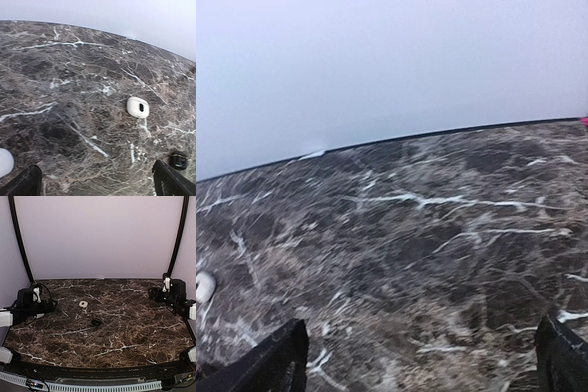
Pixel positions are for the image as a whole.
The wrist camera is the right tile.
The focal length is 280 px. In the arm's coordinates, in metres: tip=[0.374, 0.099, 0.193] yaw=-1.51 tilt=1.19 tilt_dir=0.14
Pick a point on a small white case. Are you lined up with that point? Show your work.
Small white case: at (202, 286)
Where the gripper would land, going straight down: (460, 378)
Error right in the image ≈ -0.389 m
Error up in the image ≈ 0.094 m
Image right, in the arm's axes = (cos(yaw), sin(yaw)) = (cos(-1.51), sin(-1.51)) = (0.061, -0.998)
Image up, in the arm's axes = (-sin(yaw), cos(yaw)) = (0.998, 0.061)
Move = error right × image right + error up × image up = -0.389 × (0.061, -0.998) + 0.094 × (0.998, 0.061) = (0.070, 0.394) m
New position = tip + move = (0.374, 0.099) + (0.070, 0.394) = (0.444, 0.493) m
Length of the move = √(0.070² + 0.394²) = 0.400 m
Lined up (within 0.02 m)? 0.400 ≥ 0.02, so no
